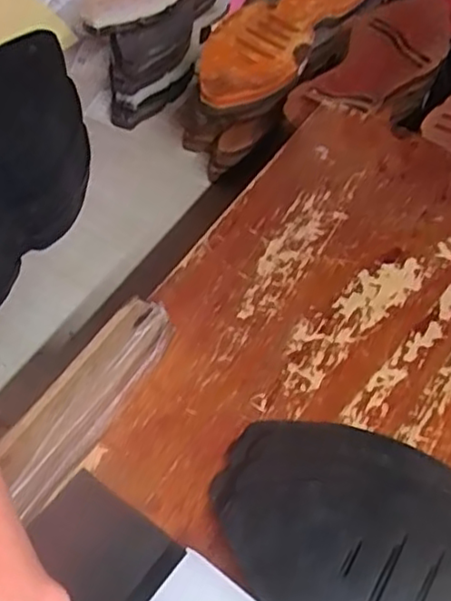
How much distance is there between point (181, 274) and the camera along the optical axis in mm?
500

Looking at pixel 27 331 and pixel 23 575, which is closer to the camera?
pixel 23 575

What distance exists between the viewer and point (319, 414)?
0.434 m

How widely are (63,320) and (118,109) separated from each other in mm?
304

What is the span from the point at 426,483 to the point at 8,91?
0.539m

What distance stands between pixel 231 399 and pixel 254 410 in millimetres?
17

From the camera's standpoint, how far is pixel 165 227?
787 millimetres

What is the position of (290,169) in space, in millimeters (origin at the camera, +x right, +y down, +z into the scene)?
(52, -106, 562)

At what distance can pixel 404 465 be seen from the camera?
1.289 feet

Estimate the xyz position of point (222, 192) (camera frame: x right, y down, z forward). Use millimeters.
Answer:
(-5, -130, 825)

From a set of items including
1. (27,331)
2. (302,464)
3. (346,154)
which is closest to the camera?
(302,464)

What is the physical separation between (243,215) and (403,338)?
6.13 inches

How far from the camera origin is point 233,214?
1.757 feet

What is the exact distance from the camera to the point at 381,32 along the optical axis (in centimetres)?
78.9

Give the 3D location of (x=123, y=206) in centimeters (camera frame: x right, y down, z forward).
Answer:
(-12.5, -11.4, 81.6)

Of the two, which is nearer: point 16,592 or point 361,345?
point 16,592

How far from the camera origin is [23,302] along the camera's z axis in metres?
0.691

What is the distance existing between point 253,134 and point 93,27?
0.232 m

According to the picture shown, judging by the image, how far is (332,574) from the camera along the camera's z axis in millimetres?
351

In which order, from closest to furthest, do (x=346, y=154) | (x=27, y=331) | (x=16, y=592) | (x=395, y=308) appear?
1. (x=16, y=592)
2. (x=395, y=308)
3. (x=346, y=154)
4. (x=27, y=331)

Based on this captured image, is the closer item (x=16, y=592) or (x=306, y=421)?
(x=16, y=592)

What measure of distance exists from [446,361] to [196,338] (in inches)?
6.78

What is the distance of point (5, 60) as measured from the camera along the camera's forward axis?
2.171 ft
